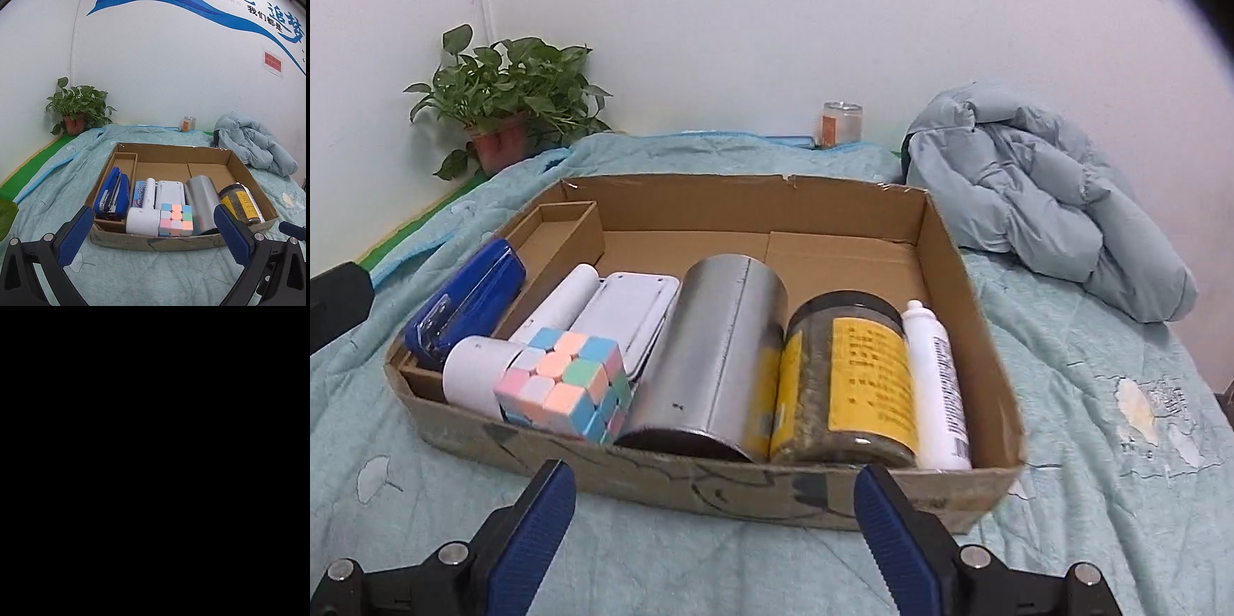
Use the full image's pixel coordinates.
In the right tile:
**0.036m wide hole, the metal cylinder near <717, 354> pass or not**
no

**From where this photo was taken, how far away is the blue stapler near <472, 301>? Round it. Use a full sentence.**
In camera coordinates, the blue stapler near <472, 301> has a depth of 0.30m.

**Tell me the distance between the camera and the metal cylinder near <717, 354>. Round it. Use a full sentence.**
The metal cylinder near <717, 354> lies at roughly 0.24m from the camera.

